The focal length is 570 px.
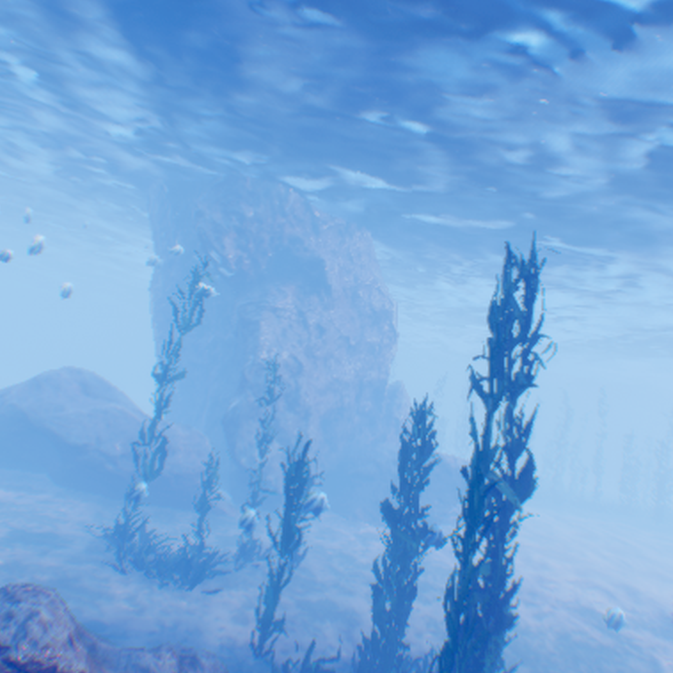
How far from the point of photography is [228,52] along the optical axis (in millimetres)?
14363

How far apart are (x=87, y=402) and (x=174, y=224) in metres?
9.13

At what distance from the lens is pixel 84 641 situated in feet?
26.3

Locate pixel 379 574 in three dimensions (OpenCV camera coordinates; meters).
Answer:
(0.86, 4.40, 10.87)

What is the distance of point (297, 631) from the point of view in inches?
493

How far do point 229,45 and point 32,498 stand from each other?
1457cm

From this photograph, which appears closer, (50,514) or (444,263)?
(50,514)

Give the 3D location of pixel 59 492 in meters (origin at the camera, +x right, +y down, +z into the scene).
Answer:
(-8.89, 5.00, 19.94)

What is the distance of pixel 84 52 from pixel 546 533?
1052 inches

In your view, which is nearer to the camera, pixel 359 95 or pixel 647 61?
pixel 647 61

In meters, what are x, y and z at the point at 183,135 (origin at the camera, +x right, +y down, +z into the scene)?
(-5.36, -7.25, 20.61)

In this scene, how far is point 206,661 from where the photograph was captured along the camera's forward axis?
8.87m

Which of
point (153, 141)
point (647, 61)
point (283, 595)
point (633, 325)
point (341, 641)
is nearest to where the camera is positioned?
point (647, 61)

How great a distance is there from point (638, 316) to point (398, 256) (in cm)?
1588

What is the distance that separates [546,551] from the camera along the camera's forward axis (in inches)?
915

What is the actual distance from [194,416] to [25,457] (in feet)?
25.0

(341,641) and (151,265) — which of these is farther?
(151,265)

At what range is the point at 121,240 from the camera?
43918 mm

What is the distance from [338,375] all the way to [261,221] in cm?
728

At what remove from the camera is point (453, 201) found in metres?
21.1

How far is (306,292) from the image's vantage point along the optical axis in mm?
24105

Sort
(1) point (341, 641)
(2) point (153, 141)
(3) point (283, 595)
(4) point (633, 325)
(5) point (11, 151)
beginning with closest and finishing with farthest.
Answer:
1. (1) point (341, 641)
2. (3) point (283, 595)
3. (2) point (153, 141)
4. (5) point (11, 151)
5. (4) point (633, 325)

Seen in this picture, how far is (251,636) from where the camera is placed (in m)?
11.9
